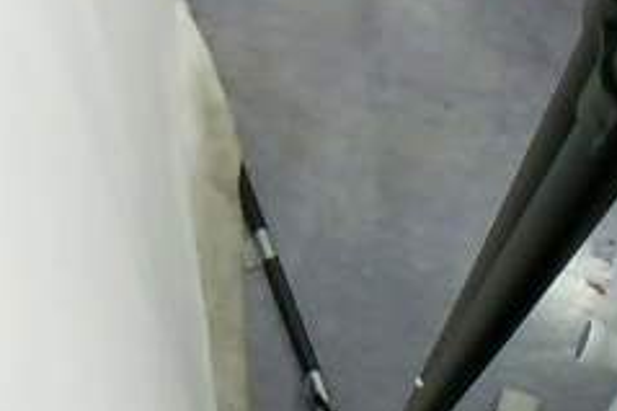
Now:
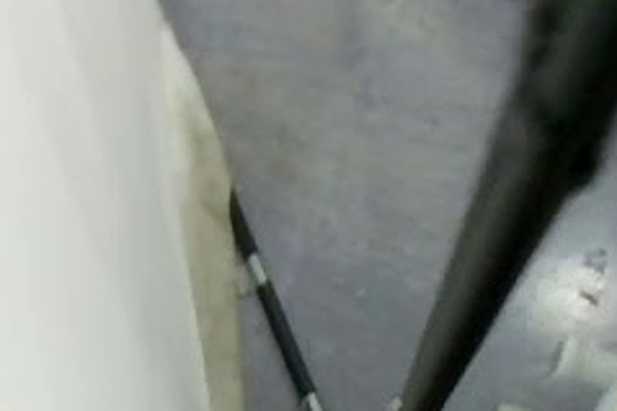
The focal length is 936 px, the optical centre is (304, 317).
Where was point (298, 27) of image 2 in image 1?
[313, 3]
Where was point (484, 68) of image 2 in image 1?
[498, 52]
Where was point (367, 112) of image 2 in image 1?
[380, 91]
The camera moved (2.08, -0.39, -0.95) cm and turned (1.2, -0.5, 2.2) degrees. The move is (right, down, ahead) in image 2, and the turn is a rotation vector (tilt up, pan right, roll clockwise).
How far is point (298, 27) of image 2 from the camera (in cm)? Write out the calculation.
Same point in image 1: (313, 3)
Lens distortion: too large to triangulate
Depth by eye ≈ 159.3 cm
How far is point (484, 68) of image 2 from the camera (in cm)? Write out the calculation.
Same point in image 1: (498, 52)
Lens distortion: too large to triangulate
Depth by eye ≈ 157.3 cm
